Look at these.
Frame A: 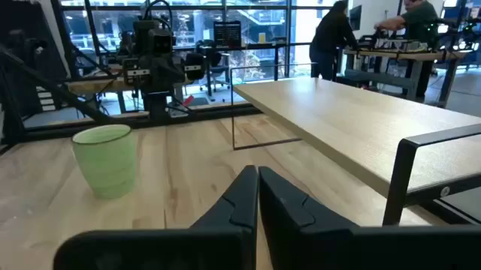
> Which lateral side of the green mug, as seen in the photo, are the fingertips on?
right
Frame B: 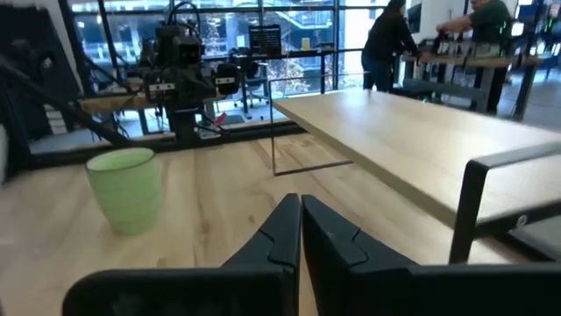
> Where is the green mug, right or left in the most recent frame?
left
